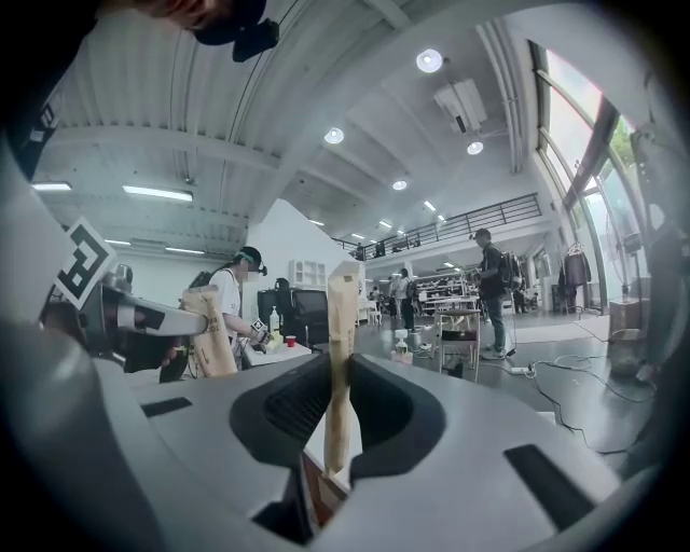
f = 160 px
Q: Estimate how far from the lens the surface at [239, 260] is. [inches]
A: 43.8
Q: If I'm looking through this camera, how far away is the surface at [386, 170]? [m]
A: 5.844
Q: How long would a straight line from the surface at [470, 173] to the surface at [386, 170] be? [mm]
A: 3196
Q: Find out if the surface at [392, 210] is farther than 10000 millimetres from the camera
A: no
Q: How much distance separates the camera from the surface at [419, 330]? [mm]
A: 3530
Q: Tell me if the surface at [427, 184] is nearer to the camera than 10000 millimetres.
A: yes
